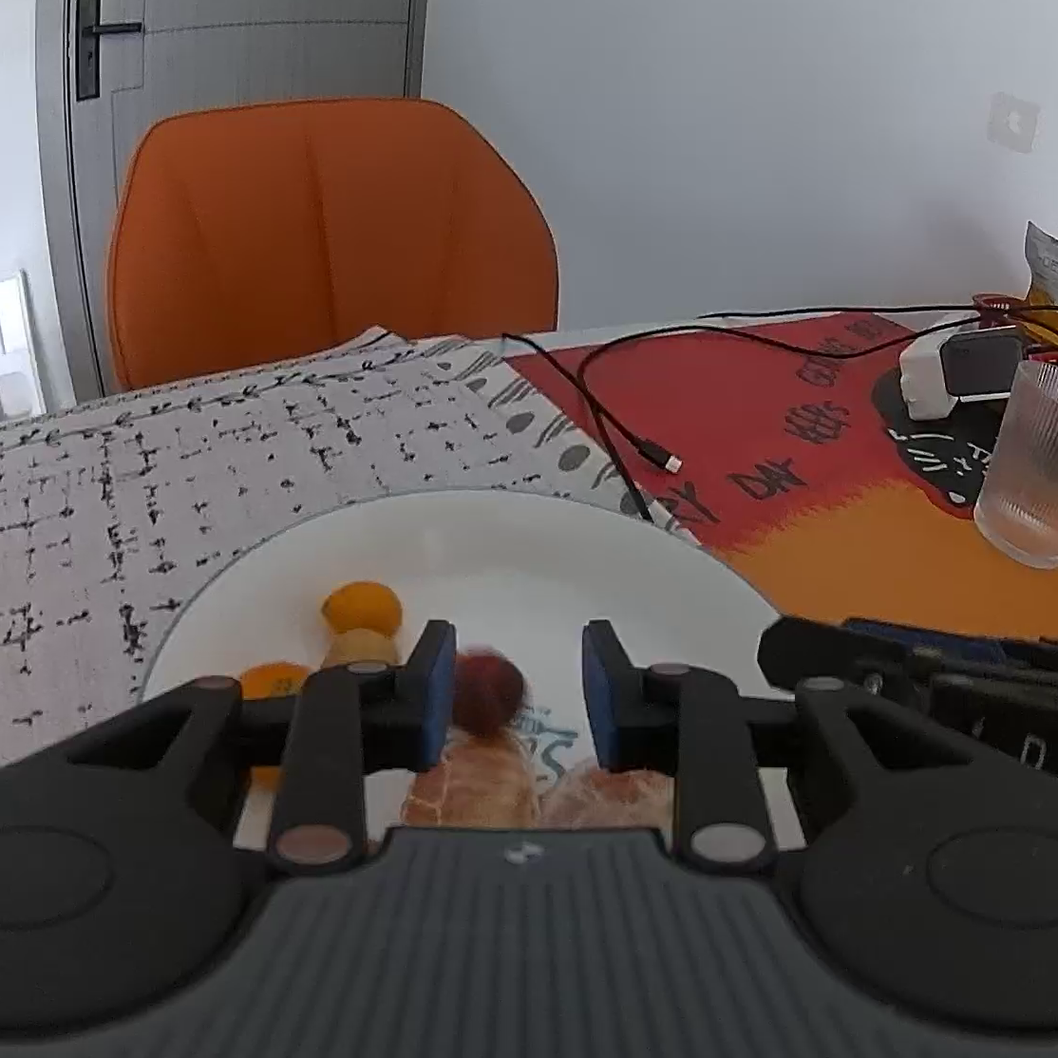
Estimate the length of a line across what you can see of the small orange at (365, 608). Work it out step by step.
Physical span ≈ 2.8 cm
Opposite edges: (322, 606), (402, 610)
Span in the image = √((402 − 322)² + (610 − 606)²) = 80 px
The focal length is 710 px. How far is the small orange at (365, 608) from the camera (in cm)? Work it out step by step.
Distance = focal length × physical span / span in the image = 710 × 2.8 / 80 = 24.8 cm
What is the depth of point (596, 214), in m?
1.11
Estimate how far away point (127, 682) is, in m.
0.22
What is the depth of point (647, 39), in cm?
90.2
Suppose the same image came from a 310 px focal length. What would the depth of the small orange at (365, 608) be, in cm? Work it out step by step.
Distance = focal length × physical span / span in the image = 310 × 2.8 / 80 = 10.8 cm
